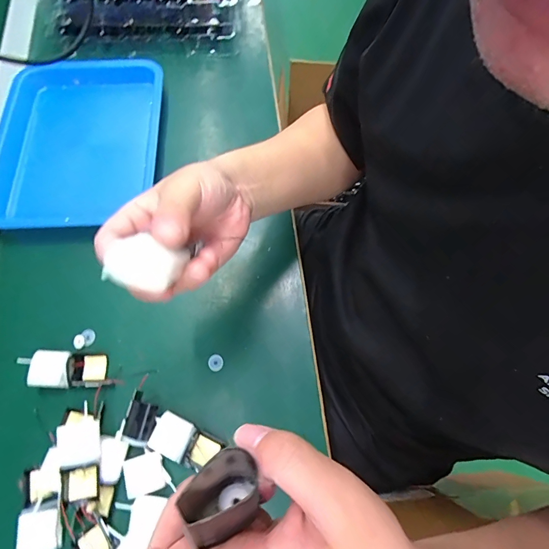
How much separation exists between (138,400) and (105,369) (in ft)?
0.176

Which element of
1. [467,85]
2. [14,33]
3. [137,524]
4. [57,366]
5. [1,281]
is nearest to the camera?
[467,85]

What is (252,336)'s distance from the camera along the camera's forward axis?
43.6 centimetres

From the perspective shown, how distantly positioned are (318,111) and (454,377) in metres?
0.326

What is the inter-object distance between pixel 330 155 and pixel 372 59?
0.132 metres

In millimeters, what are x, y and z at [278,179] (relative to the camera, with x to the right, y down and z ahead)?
(4, -93, 349)

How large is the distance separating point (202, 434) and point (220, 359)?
0.269 ft

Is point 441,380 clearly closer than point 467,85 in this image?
No

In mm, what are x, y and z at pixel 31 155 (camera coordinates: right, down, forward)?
(-353, -174, 521)

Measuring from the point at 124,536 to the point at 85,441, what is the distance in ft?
0.313

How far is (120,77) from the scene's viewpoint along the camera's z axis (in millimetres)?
564

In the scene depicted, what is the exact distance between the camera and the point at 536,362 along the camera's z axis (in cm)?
20.9

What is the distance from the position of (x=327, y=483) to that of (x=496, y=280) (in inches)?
6.10

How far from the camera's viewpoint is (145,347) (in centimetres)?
42.9

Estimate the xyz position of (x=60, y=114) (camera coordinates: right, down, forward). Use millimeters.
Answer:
(-333, -249, 558)

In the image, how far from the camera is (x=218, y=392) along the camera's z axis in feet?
1.342

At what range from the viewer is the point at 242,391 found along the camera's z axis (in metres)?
0.409

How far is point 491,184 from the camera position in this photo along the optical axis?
0.694 ft

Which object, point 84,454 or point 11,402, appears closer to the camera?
point 84,454

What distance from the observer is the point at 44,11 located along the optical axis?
586mm

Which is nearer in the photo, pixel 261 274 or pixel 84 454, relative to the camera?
pixel 84 454

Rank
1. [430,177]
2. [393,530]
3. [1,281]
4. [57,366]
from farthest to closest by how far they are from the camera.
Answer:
[1,281] > [57,366] > [430,177] > [393,530]

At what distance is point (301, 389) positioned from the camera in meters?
0.409
